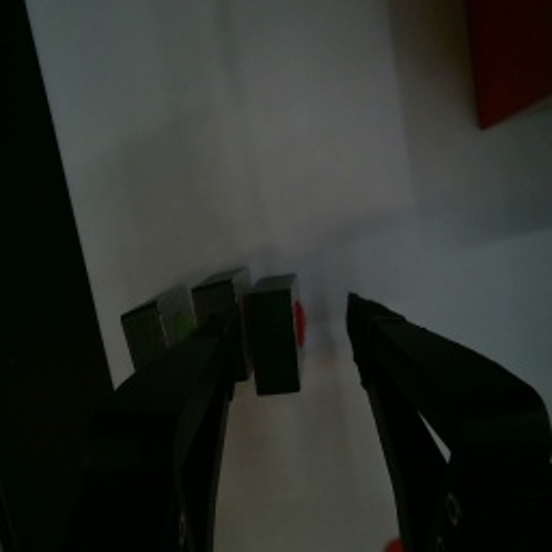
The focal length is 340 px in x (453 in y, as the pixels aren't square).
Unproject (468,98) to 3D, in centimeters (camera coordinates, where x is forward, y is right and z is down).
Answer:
(16.6, 9.5, -6.7)

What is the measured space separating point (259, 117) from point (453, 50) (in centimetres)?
9.9

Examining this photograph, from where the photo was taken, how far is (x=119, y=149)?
0.189 m

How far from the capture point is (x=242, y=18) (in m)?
0.174

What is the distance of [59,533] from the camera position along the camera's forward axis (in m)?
0.222

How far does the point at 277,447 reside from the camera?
0.654ft

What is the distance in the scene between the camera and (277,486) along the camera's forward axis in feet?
0.663

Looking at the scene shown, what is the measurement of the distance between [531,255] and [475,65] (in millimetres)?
77

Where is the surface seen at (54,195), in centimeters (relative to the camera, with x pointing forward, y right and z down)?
(19.5, -13.0, -3.6)

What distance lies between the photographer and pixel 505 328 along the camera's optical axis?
177 mm

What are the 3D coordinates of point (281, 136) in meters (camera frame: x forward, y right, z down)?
(0.179, 0.002, -0.055)

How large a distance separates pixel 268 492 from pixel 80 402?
12.5 centimetres

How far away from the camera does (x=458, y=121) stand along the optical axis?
0.168 metres

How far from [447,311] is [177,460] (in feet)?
0.510

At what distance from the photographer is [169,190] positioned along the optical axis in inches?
7.42

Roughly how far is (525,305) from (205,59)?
194mm

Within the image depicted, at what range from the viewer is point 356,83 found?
171 millimetres

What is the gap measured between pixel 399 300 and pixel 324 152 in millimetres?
72
